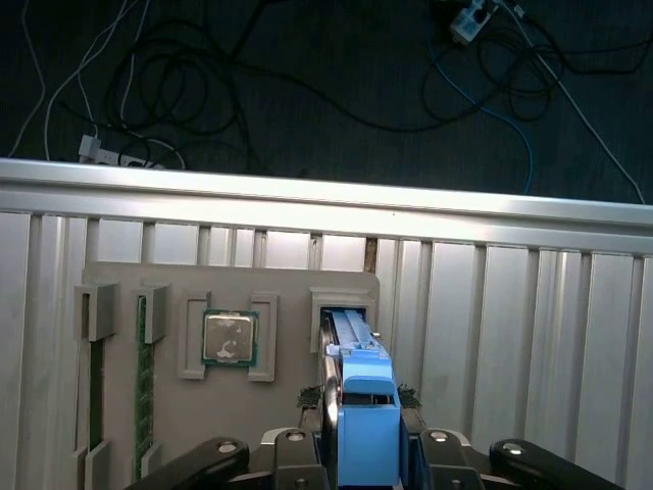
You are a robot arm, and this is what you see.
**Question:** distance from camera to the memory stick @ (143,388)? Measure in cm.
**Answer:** Roughly 26.1cm from the viewpoint.

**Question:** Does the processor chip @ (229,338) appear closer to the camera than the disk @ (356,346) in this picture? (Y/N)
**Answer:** N

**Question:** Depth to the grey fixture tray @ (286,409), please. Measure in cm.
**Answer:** 28.0cm or so.

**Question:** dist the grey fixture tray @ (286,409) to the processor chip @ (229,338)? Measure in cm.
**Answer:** It's about 6.6cm.

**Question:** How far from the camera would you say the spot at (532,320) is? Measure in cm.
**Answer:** Approximately 29.4cm.

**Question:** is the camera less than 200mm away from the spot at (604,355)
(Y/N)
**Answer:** N

